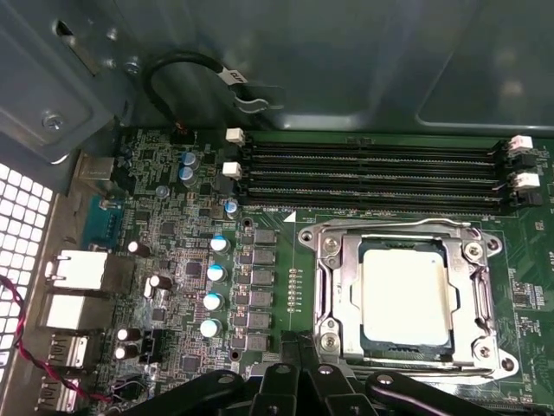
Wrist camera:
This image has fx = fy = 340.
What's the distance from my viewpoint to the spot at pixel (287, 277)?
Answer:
17 cm
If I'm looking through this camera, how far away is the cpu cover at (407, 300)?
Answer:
16 cm
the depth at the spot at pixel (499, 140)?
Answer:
18 cm
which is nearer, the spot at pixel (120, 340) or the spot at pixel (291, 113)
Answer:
The spot at pixel (120, 340)
